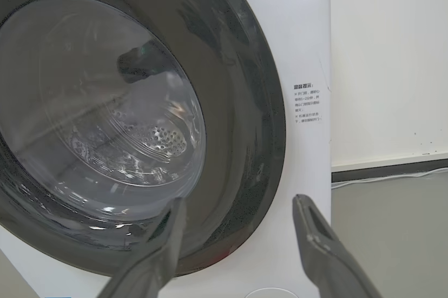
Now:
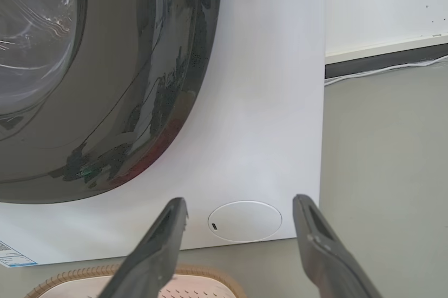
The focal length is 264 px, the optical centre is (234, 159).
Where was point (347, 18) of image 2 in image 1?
[351, 140]
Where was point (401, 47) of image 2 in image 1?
[397, 162]
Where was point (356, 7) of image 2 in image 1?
[357, 133]
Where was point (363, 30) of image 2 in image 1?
[364, 149]
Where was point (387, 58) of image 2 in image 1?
[386, 169]
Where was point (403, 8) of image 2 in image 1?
[394, 135]
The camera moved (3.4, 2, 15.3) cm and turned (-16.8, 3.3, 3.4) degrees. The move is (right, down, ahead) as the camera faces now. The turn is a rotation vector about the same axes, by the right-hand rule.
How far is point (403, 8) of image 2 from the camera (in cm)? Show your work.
Match in image 1: (394, 135)
Lens distortion: too large to triangulate
Depth by eye ~ 55.6 cm
